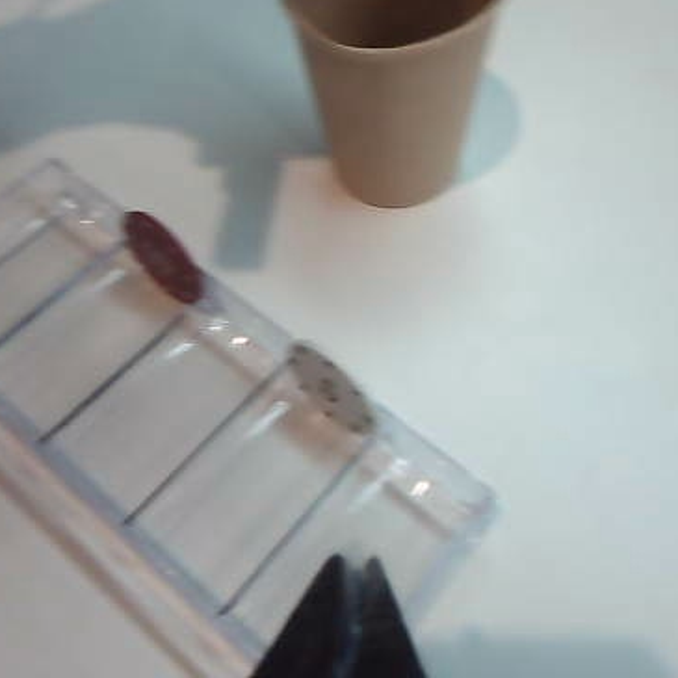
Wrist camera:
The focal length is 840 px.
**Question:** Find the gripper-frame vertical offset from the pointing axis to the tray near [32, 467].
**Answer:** Down by 12.7 cm

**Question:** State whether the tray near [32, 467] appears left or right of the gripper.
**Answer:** Left

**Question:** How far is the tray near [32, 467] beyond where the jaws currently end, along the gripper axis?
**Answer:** 12.9 cm

